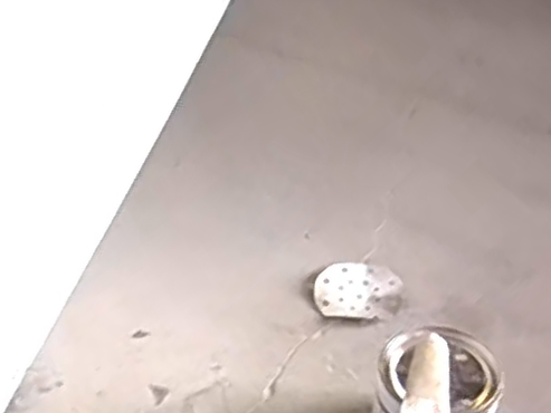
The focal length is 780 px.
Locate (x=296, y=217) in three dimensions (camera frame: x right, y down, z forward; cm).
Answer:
(3.9, 1.9, 139.5)

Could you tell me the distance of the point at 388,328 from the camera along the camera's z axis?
3.818ft

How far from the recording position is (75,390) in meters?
1.080

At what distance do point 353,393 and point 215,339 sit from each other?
0.218 m

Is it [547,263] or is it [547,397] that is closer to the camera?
[547,397]

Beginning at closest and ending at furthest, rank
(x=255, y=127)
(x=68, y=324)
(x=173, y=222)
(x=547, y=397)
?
(x=547, y=397) < (x=68, y=324) < (x=173, y=222) < (x=255, y=127)

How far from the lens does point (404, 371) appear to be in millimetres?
929

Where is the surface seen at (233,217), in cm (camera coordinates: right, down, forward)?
(-7.4, 1.9, 137.6)

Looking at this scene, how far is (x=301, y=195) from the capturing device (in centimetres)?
144.0

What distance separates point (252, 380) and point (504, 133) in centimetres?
82.4

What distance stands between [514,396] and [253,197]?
59.7cm

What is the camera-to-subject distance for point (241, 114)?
151.9 centimetres

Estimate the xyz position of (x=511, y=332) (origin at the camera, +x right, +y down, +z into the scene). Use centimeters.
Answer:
(35.4, 18.9, 114.4)

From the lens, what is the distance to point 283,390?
1.081 meters

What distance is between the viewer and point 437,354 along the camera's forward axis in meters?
0.920

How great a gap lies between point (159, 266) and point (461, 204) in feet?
2.062

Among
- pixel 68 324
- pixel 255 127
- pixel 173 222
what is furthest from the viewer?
pixel 255 127

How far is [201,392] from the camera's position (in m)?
1.071

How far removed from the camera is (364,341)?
1145 millimetres

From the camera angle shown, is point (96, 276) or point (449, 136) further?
point (449, 136)

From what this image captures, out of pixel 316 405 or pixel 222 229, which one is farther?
pixel 222 229

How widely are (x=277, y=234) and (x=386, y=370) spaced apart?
47.2 centimetres

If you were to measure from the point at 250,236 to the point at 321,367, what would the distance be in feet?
1.021
